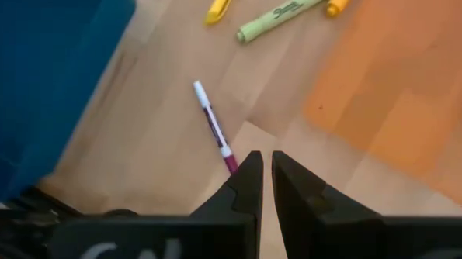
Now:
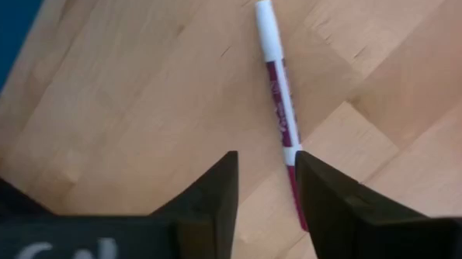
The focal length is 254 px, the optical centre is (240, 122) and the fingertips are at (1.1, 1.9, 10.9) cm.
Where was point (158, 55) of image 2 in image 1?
[149, 115]
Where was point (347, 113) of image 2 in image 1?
[248, 126]
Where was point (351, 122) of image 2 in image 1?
[251, 130]
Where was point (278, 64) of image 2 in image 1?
[208, 108]
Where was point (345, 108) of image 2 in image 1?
[246, 123]
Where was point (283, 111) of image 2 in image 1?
[215, 130]
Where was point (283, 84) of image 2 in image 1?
[212, 117]
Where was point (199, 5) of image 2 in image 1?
[167, 88]
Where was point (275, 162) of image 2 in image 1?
[218, 158]
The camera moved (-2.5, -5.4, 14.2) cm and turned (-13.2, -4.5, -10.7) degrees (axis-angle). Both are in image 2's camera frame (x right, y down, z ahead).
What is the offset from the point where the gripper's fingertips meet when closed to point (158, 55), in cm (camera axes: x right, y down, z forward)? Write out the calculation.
In image 1: (149, 115)
Lens distortion: small
With the camera's turn undone = (149, 115) rotated by (13.2, 4.5, 10.7) degrees = (176, 41)
Parallax in x = 176 - 158 = 18 px
Pixels from centre = 176 - 240 = -64 px
Depth = (focal length × move right - pixels from centre × move ahead) / parallax = (254 × (-2.5) - (-64) × 14.2) / 18 = (-635 - (-908.8)) / 18 = 273.8 / 18 = 15.2 cm
Right of the camera = (x - centre x) × depth / focal length = (158 - 240) × 15.2 / 254 = -4.9 cm
Down from the camera = (y - centre y) × depth / focal length = (55 - 122) × 15.2 / 254 = -4.0 cm
From the fingertips = (right, down, depth) - fingertips = (-4.9, -4.0, 15.2) - (1.1, 1.9, 10.9) = (-6.0, -5.9, 4.3) cm
If I closed now, would that point be between the fingertips? no
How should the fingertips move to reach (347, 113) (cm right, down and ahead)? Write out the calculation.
In image 1: (248, 126)
Lens distortion: small
With the camera's turn undone = (248, 126) rotated by (13.2, 4.5, 10.7) degrees = (273, 70)
Parallax in x = 273 - 347 = -74 px
Pixels from centre = 273 - 240 = 33 px
Depth = (focal length × move right - pixels from centre × move ahead) / parallax = (254 × (-2.5) - 33 × 14.2) / (-74) = (-635 - 468.6) / (-74) = -1103.6 / (-74) = 14.9 cm
Right of the camera = (x - centre x) × depth / focal length = (347 - 240) × 14.9 / 254 = 6.3 cm
Down from the camera = (y - centre y) × depth / focal length = (113 - 122) × 14.9 / 254 = -0.5 cm
From the fingertips = (right, down, depth) - fingertips = (6.3, -0.5, 14.9) - (1.1, 1.9, 10.9) = (5.2, -2.4, 4.0) cm
If I closed now, would that point be between the fingertips? no
